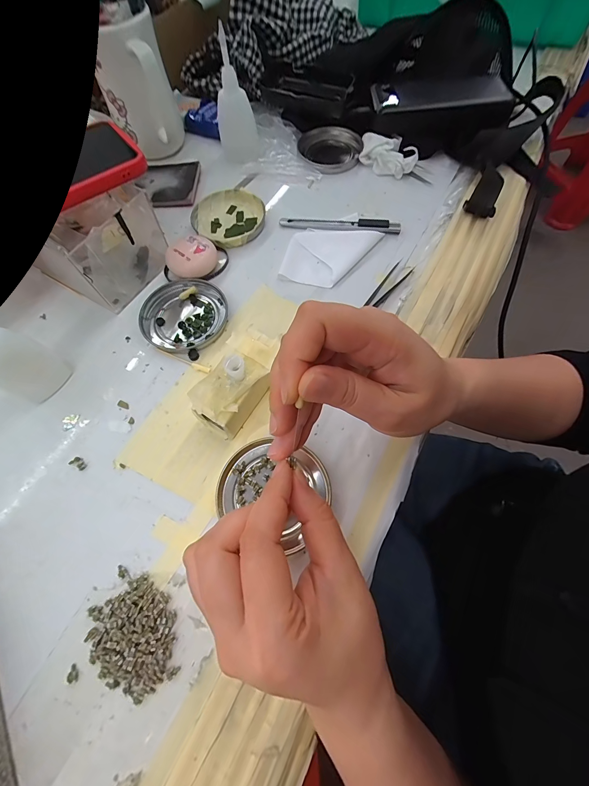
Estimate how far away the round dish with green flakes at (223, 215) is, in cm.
34.2
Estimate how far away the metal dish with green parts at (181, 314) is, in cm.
29.4
